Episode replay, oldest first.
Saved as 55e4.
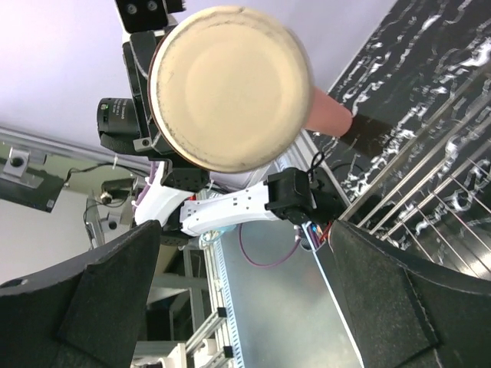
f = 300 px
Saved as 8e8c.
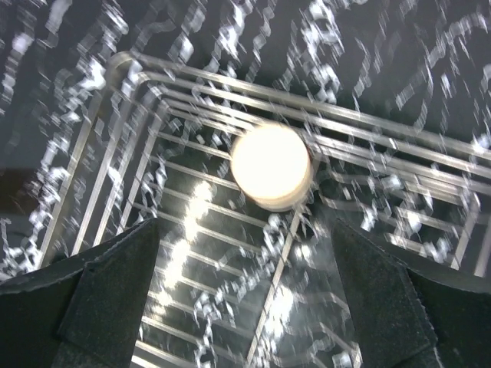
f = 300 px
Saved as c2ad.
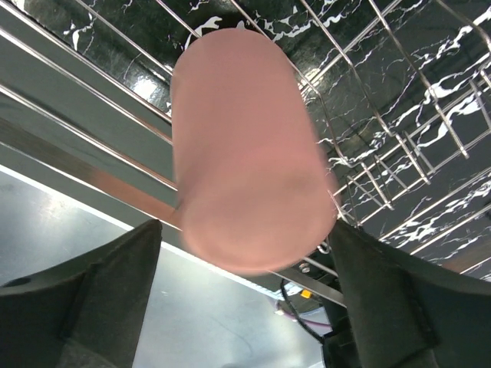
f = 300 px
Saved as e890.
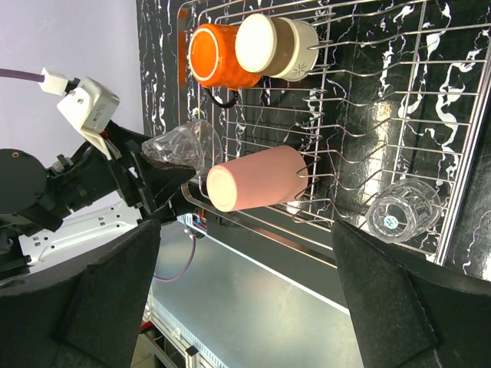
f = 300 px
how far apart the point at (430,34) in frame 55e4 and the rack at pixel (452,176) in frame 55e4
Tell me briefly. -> approx 255 millimeters
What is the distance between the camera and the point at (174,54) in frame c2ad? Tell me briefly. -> The camera is 217 millimeters from the point at (174,54) in frame c2ad.
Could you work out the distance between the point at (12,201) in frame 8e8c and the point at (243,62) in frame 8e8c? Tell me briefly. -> About 363 millimeters, straight-line.
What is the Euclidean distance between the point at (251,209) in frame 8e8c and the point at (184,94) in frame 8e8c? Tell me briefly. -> Just about 170 millimeters.
